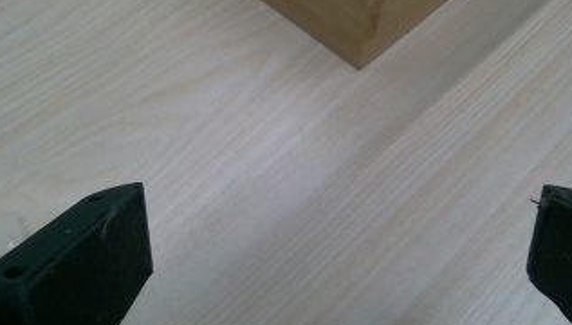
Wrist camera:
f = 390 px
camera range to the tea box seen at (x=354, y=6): 168 mm.
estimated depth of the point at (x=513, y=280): 142 mm.
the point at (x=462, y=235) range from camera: 152 mm.
